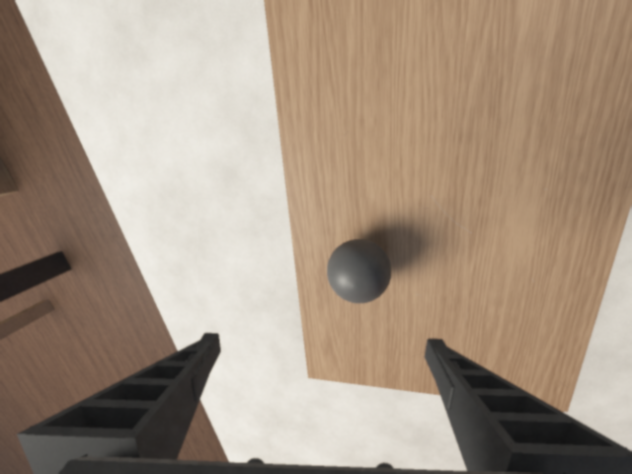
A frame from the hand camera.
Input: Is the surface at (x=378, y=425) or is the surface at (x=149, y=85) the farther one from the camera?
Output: the surface at (x=378, y=425)
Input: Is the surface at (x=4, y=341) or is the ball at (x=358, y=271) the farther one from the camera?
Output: the surface at (x=4, y=341)
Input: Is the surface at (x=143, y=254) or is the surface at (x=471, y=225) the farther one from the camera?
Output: the surface at (x=143, y=254)
